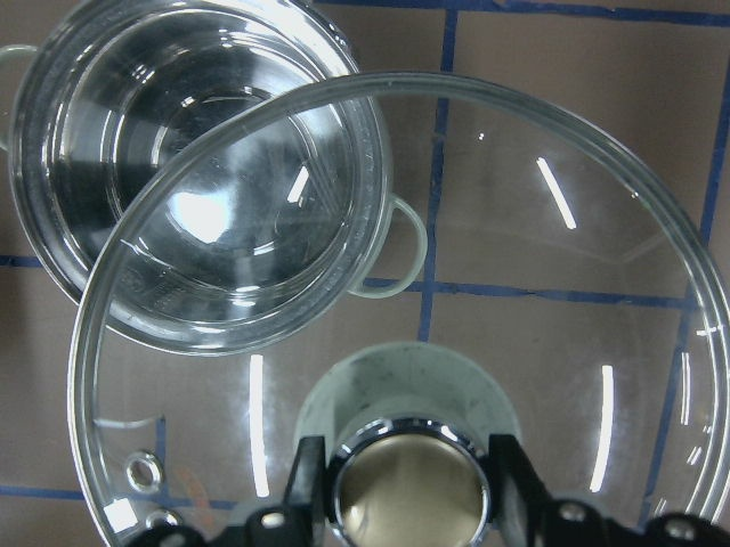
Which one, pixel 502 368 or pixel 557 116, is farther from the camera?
pixel 502 368

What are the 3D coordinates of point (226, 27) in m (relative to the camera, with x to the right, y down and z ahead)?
(-0.097, -0.161, 0.350)

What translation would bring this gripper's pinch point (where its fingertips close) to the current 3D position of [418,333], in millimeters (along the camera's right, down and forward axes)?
(31, -2, 325)

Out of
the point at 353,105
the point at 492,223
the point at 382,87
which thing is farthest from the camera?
the point at 492,223

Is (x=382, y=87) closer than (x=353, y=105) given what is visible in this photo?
Yes

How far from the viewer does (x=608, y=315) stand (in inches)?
18.75

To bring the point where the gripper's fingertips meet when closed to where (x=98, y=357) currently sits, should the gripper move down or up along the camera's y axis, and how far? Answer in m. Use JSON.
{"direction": "up", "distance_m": 0.028}

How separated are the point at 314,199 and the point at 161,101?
0.517 ft

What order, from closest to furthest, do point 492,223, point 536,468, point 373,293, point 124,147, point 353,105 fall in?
point 353,105 → point 373,293 → point 124,147 → point 492,223 → point 536,468

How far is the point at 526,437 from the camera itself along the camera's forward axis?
501 millimetres

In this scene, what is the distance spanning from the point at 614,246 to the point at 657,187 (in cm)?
30.3

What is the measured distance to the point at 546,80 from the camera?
43.9 cm

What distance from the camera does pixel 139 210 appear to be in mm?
184

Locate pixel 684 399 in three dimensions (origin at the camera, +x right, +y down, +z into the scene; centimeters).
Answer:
(29.2, 12.1, 49.0)

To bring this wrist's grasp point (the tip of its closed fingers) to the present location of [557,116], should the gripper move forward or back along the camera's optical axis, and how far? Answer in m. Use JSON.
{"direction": "forward", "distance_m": 0.020}

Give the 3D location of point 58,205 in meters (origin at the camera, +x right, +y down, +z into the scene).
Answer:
(-0.212, -0.044, 0.356)

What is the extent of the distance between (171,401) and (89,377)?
0.307 meters

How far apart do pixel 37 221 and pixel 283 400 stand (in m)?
0.238

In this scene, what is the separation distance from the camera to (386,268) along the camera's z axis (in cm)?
47.1

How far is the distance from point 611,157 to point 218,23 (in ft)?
0.905

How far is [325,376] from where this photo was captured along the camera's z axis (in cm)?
15.9

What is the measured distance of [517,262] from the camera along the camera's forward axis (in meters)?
0.469

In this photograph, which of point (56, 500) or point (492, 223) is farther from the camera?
point (56, 500)

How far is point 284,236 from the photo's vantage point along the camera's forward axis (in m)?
0.351

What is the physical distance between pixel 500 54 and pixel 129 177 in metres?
0.315

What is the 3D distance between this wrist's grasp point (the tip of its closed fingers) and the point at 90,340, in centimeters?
12.3

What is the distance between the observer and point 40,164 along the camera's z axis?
34.5 cm
